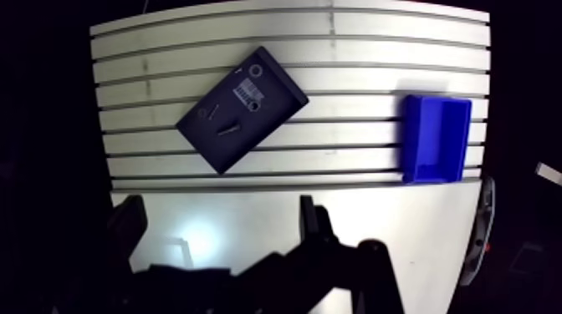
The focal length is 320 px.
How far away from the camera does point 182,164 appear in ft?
1.993

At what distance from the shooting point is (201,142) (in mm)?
585

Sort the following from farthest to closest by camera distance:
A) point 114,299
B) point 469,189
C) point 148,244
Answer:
point 148,244
point 469,189
point 114,299

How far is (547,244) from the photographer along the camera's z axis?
171.6cm

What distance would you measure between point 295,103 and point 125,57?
340mm

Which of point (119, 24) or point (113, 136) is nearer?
point (119, 24)

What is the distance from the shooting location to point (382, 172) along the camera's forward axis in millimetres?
603

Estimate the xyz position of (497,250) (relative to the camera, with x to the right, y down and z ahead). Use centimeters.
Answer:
(148.4, 57.2, 174.1)

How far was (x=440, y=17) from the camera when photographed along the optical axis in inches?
19.65

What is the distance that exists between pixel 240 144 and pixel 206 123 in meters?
0.074

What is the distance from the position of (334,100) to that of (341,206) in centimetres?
20.2

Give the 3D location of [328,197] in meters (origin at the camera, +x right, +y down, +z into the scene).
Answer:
(0.095, 0.060, 0.600)

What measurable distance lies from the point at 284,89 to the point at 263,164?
14.5 cm

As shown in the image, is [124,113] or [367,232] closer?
[124,113]

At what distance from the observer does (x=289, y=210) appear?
2.018 ft

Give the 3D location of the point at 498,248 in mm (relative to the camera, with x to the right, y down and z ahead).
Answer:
(1484, 558, 1734)

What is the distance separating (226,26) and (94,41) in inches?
10.94

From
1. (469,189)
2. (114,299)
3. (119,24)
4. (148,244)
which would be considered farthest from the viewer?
(148,244)

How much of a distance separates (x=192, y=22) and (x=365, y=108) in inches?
13.70

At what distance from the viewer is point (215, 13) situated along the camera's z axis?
0.519 metres

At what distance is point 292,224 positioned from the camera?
0.628 m

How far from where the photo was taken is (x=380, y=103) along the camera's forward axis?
55.6 centimetres
